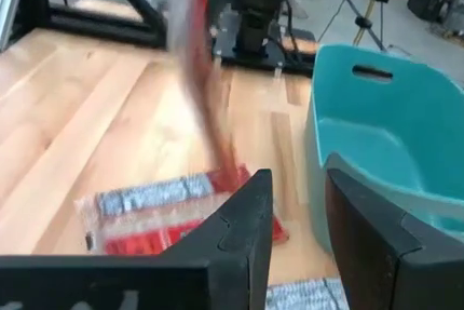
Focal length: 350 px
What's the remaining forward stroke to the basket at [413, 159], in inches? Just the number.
13

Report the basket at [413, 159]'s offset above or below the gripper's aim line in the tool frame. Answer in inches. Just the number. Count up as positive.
-6

